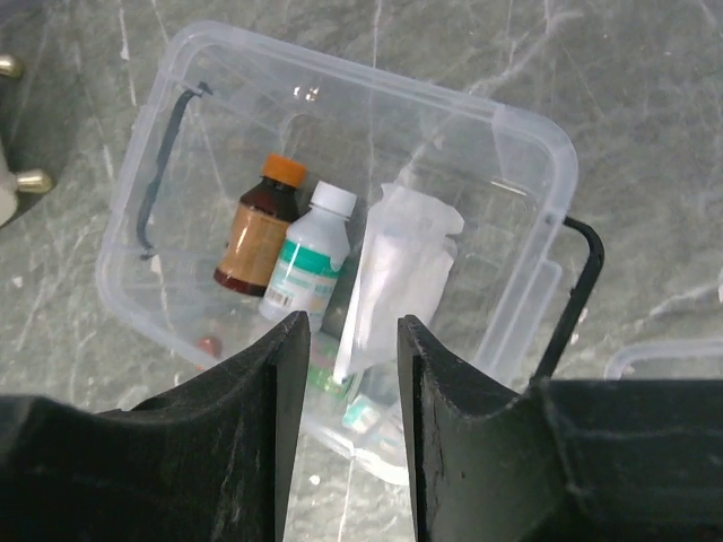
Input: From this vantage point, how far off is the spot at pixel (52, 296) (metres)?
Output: 0.430 metres
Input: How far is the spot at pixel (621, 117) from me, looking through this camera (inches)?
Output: 10.7 inches
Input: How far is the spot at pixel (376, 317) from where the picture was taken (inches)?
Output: 9.5 inches
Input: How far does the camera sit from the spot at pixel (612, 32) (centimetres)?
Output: 27.4 centimetres
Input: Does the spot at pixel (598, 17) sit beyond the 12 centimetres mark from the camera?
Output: Yep
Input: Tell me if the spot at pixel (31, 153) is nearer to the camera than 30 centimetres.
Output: Nope
